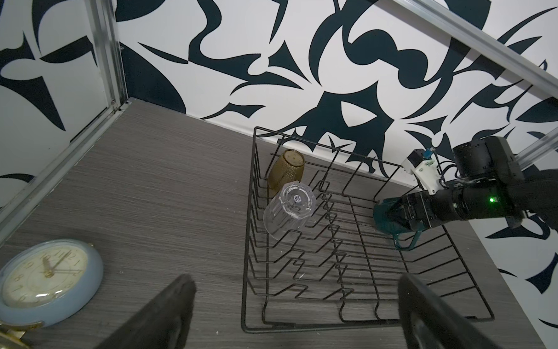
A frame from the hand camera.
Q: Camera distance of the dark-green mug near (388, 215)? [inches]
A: 18.6 in
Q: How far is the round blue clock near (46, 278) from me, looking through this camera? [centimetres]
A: 26.6 cm
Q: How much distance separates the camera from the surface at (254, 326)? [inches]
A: 13.4 in
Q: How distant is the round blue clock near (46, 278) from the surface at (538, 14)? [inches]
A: 36.7 in
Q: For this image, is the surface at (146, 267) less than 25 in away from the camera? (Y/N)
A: Y
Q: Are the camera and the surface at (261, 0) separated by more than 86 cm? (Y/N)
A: N
